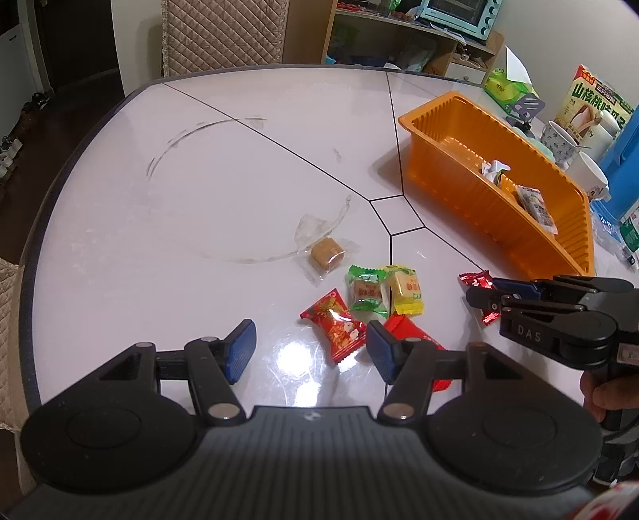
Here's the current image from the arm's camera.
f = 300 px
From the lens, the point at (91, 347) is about 17.3 centimetres away.
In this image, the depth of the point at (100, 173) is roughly 26.7 centimetres.
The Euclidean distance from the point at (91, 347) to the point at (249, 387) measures 12.8 centimetres.
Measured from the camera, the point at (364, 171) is 32.3 centimetres away.
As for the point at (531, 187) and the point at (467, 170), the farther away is the point at (531, 187).
